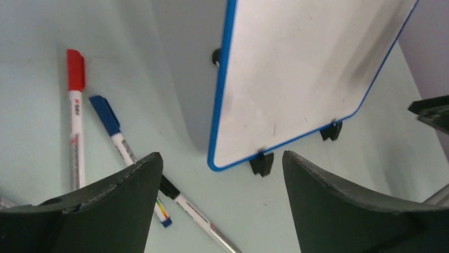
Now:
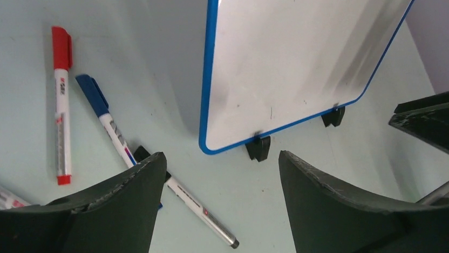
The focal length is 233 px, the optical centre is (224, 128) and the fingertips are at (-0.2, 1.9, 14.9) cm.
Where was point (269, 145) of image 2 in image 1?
[272, 160]
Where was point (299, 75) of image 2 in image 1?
[301, 94]
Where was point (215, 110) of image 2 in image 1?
[223, 126]
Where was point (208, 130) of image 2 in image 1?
[216, 145]
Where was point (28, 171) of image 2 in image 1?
[44, 190]
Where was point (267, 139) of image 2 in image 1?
[270, 155]
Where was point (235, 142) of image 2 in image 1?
[240, 159]
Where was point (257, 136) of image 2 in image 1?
[261, 152]
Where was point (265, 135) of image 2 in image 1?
[268, 151]
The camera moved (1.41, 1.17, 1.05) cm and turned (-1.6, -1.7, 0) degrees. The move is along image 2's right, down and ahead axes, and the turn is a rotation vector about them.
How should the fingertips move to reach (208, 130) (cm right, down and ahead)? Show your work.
Same point in image 1: (216, 145)
Lens distortion: small
Without the rotation = (216, 145) rotated by (1.6, 1.7, 0) degrees = (223, 138)
Parallax in x = 223 - 208 = 15 px
Pixels from centre = 223 - 224 = -1 px
Depth = (focal length * move right - pixels from centre * move ahead) / parallax = (233 * 1.41 - (-1) * 1.05) / 15 = (328.53 - (-1.05)) / 15 = 329.58 / 15 = 22.0 cm
Right of the camera = (x - centre x) * depth / focal length = (208 - 224) * 22.0 / 233 = -1.5 cm
Down from the camera = (y - centre y) * depth / focal length = (130 - 128) * 22.0 / 233 = 0.2 cm
From the fingertips = (right, down, depth) - fingertips = (-1.5, 0.2, 22.0) - (-0.2, 1.9, 14.9) = (-1.3, -1.7, 7.1) cm
Between the fingers? no
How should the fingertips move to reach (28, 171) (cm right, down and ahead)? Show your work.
Same point in image 1: (44, 190)
Lens distortion: small
Without the rotation = (44, 190) rotated by (1.6, 1.7, 0) degrees = (56, 182)
Parallax in x = 56 - 28 = 28 px
Pixels from centre = 56 - 224 = -168 px
Depth = (focal length * move right - pixels from centre * move ahead) / parallax = (233 * 1.41 - (-168) * 1.05) / 28 = (328.53 - (-176.4)) / 28 = 504.93 / 28 = 18.0 cm
Right of the camera: about -15.3 cm
Down from the camera: about 3.3 cm
From the fingertips = (right, down, depth) - fingertips = (-15.3, 3.3, 18.0) - (-0.2, 1.9, 14.9) = (-15.1, 1.4, 3.1) cm
Between the fingers? no
